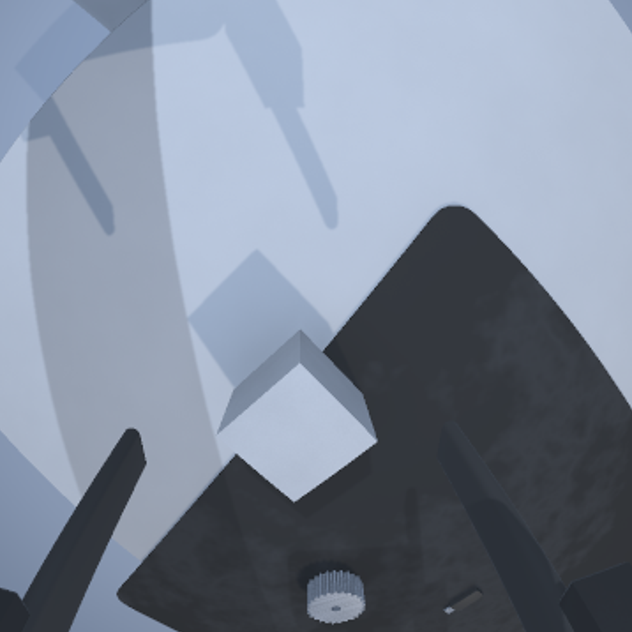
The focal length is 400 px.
- the gear depth estimate: 241 mm.
- forward distance from fingertips along the approach axis to the plug: 73 mm.
- the block L-R distance from jaws: Right 3 mm.
- left-right and up-down from the gripper axis to the spot at (23,165): Left 149 mm / up 110 mm.
- the gear lateral position vs fingertips: Right 33 mm.
- hand lateral shift for the plug: Right 144 mm.
